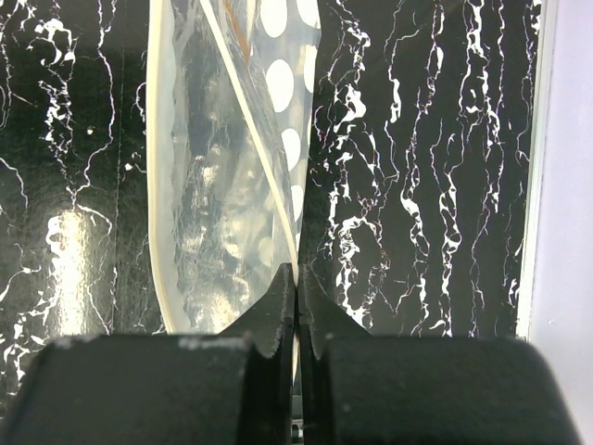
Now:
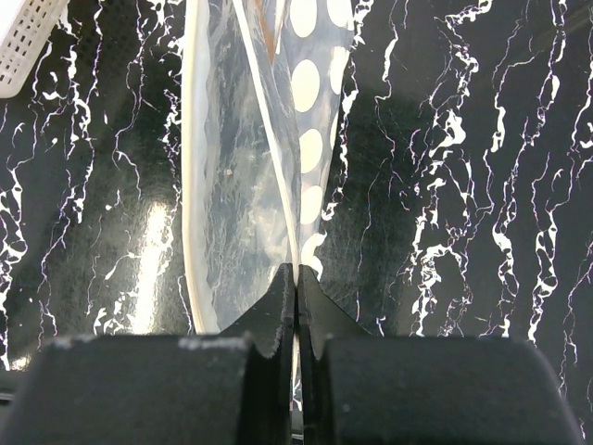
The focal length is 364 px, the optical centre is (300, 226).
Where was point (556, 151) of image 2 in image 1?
[447, 117]
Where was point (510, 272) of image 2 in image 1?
[420, 234]
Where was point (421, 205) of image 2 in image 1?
[331, 180]
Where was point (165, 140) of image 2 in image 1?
[49, 138]
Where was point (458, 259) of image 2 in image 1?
[372, 228]
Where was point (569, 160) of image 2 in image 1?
[459, 125]
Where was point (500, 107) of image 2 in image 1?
[394, 79]
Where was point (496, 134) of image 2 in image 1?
[393, 106]
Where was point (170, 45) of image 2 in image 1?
[37, 30]
